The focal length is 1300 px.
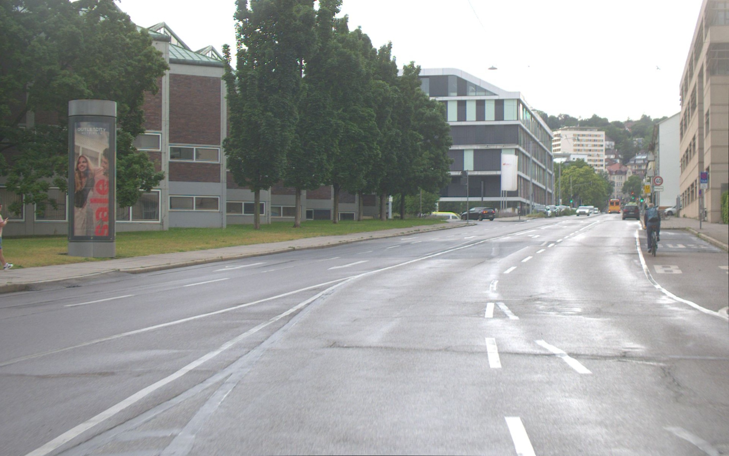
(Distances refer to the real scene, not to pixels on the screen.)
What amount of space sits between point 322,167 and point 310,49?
35.4 ft

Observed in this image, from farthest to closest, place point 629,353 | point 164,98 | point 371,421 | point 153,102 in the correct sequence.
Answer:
1. point 164,98
2. point 153,102
3. point 629,353
4. point 371,421

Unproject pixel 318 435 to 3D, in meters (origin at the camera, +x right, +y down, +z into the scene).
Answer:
(-0.29, 1.42, 8.74)

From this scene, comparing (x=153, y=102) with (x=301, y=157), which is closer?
(x=153, y=102)

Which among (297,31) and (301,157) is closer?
(297,31)

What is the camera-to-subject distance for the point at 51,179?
51.2m

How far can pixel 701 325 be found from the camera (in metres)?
17.1

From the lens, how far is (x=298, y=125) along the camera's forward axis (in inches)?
2767

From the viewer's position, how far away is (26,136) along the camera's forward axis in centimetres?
5651

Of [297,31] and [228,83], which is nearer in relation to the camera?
[297,31]

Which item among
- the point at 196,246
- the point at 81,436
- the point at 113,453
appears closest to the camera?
the point at 113,453

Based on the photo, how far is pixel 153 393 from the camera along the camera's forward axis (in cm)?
1094

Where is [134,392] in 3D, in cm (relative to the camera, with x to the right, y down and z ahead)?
(-193, 142, 1104)

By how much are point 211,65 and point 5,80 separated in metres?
26.1

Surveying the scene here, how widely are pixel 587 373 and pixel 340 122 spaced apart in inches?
2674

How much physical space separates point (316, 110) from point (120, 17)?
2546cm

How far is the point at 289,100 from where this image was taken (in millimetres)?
69842

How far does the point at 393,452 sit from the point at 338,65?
236 ft

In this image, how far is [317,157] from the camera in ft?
260

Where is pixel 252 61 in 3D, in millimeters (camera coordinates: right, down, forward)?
(-5901, -8669, 70264)

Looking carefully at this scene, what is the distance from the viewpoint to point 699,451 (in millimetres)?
8308

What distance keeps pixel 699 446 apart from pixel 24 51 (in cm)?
4626

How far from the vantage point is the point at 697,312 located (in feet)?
62.6
